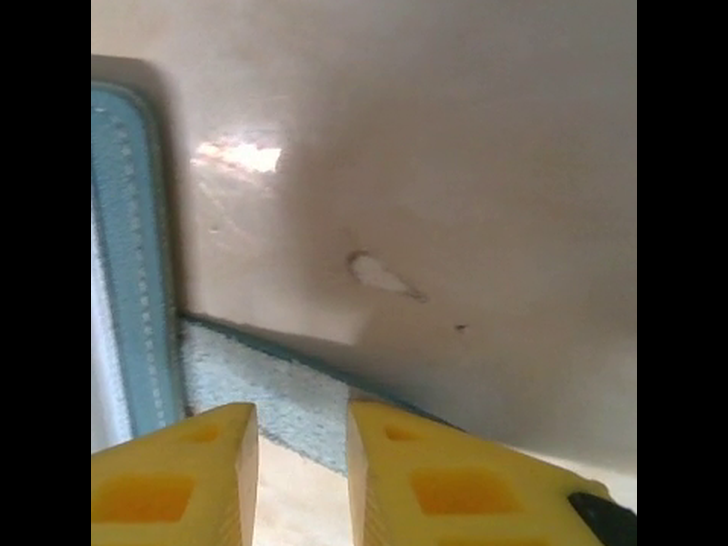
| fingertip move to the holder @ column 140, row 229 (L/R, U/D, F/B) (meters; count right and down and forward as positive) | -0.024, -0.032, 0.008 |
